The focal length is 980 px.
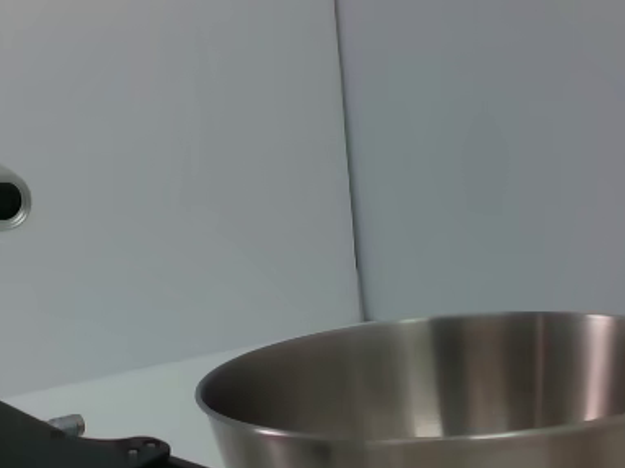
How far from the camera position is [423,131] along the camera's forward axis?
0.917 meters

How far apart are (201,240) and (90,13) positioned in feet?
0.757

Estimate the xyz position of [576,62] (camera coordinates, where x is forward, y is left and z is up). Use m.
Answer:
(0.751, -0.192, 0.125)

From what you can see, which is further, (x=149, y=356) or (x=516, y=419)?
(x=149, y=356)

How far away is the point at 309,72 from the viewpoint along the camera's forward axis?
100.6 centimetres

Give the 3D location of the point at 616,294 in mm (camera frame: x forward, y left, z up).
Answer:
(757, -225, -46)

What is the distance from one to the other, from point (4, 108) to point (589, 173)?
0.486 metres

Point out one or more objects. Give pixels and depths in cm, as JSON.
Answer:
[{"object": "bowl", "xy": [460, 465], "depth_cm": 33.8}]

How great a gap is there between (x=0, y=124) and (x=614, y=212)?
0.507m

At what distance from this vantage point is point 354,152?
101.6 cm

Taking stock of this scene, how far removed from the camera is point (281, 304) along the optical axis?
39.12 inches

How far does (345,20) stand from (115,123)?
25.5 cm

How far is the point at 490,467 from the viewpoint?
0.338 metres

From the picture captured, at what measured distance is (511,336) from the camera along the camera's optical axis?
50.4 centimetres

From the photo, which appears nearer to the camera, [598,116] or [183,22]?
[598,116]

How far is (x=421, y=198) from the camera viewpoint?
932 millimetres

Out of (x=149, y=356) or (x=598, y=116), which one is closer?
(x=598, y=116)

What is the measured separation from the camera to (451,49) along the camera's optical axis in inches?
34.15
